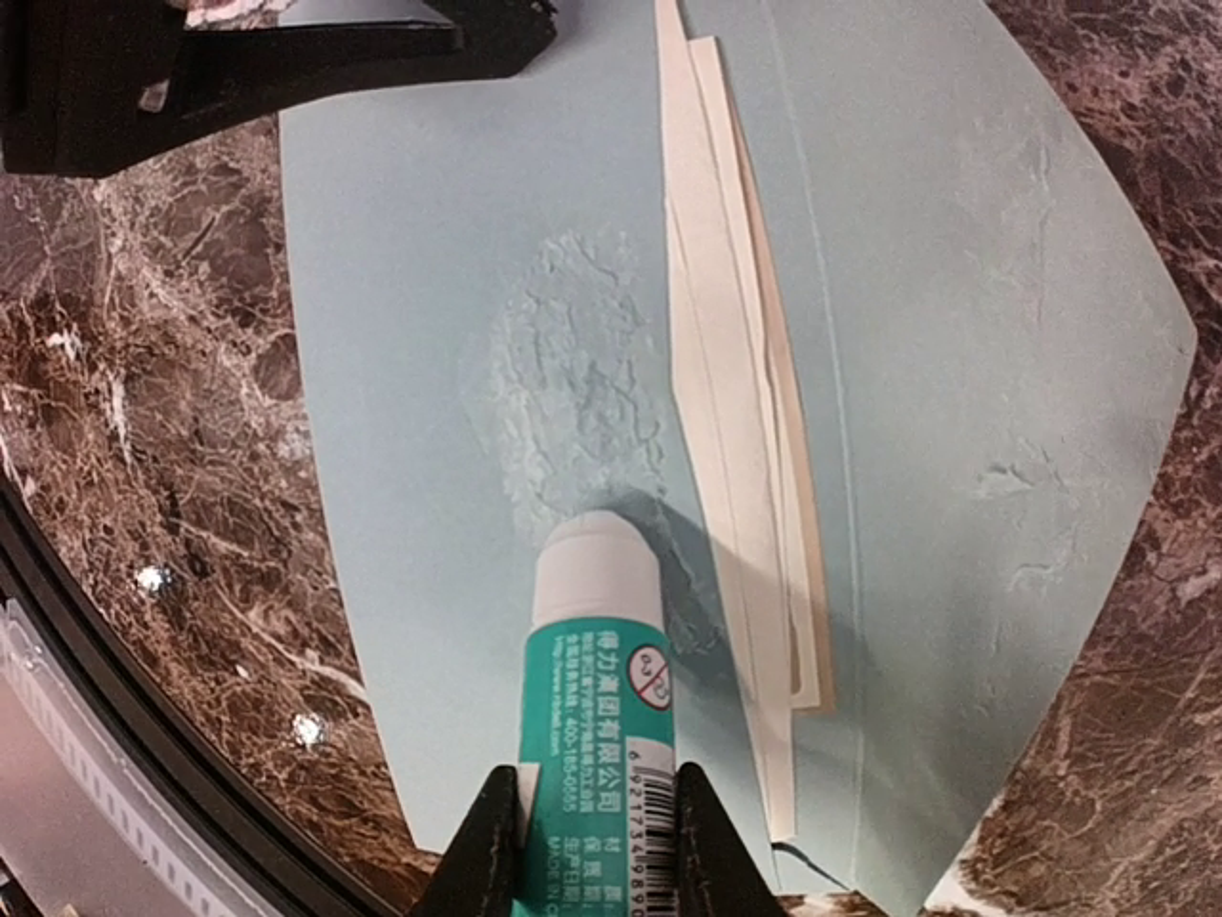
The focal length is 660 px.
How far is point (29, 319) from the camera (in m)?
0.186
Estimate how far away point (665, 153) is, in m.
0.105
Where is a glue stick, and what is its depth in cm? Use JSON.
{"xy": [596, 772], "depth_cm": 7.7}
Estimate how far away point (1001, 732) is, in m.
0.099
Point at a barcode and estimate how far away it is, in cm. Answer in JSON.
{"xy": [652, 759], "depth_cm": 8.1}
